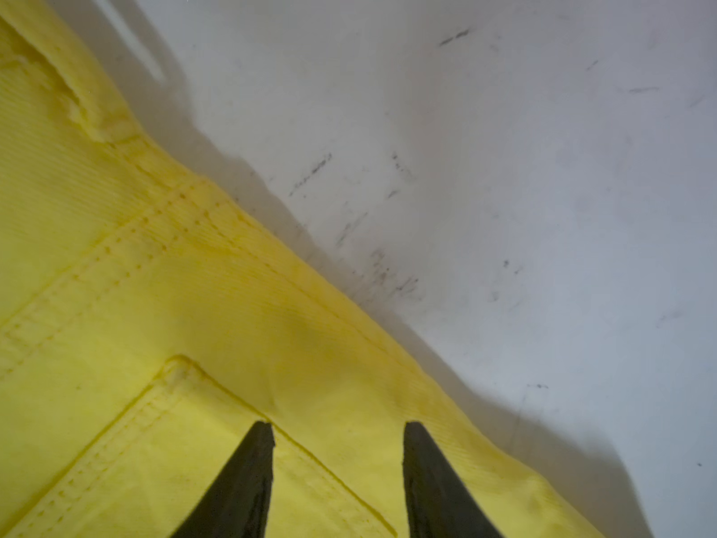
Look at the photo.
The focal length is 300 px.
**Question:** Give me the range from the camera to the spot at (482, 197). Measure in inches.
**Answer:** ~4.7 inches.

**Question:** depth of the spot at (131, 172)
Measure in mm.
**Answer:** ~78 millimeters.

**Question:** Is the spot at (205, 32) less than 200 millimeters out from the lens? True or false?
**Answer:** True.

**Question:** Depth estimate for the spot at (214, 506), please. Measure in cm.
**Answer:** ~6.1 centimeters.

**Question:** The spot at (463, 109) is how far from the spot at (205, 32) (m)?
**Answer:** ~0.089 meters.

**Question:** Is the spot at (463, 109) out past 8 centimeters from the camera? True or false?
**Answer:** True.

